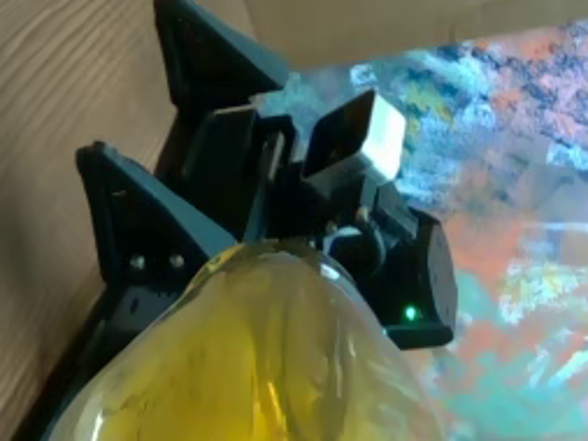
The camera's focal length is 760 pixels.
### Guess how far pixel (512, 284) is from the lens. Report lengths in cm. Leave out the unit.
115

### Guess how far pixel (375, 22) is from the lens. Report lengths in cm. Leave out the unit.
93

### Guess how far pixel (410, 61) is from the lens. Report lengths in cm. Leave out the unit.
98

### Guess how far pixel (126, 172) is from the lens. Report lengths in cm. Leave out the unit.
31

